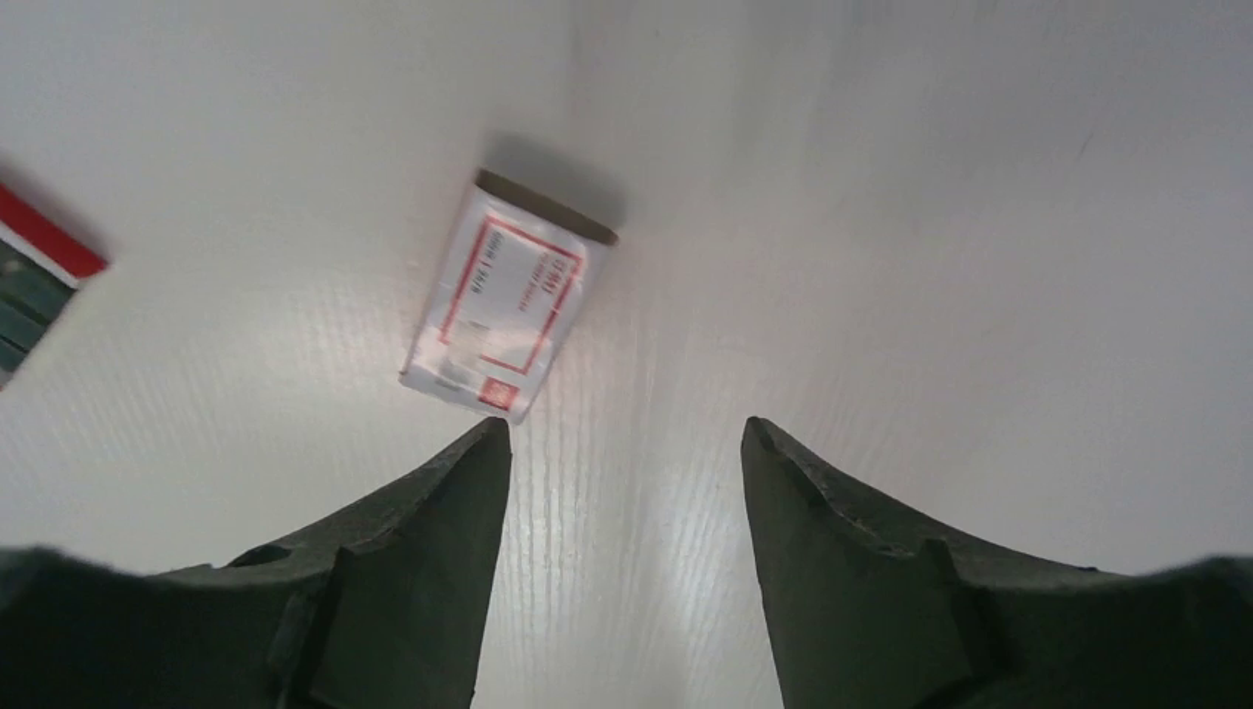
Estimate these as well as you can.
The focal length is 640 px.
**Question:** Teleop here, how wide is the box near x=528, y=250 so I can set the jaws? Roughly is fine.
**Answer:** approx. 38 mm

